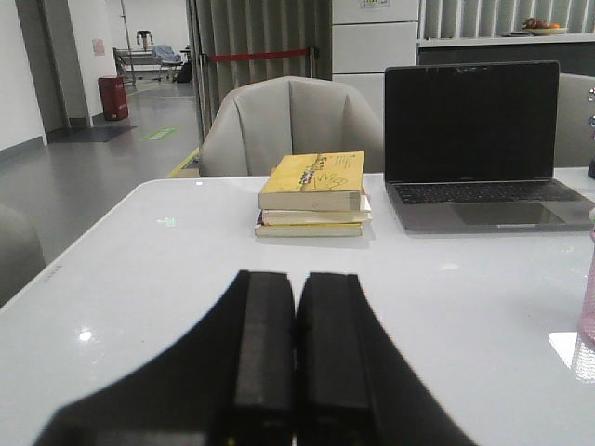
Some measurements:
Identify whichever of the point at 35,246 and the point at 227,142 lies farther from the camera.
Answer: Farther: the point at 227,142
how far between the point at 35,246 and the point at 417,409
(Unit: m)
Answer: It comes to 0.82 meters.
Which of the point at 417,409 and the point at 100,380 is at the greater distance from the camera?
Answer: The point at 100,380, I'd say.
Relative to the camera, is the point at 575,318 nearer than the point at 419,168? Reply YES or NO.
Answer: YES
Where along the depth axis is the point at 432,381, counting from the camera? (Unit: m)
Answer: It's about 0.38 meters away.
